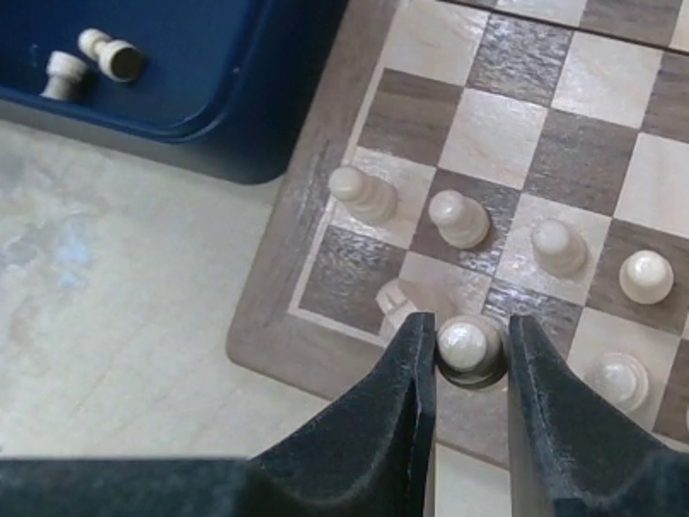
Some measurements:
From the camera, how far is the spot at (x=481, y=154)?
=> From the lens, the spot at (x=481, y=154) is about 24 cm away.
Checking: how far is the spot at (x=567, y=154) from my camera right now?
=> The distance from the camera to the spot at (x=567, y=154) comes out to 23 cm.
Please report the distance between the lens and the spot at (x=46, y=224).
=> The spot at (x=46, y=224) appears at a camera distance of 34 cm.
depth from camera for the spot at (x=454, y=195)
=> The spot at (x=454, y=195) has a depth from the camera of 23 cm.
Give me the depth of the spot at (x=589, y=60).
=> In camera coordinates, the spot at (x=589, y=60) has a depth of 24 cm.
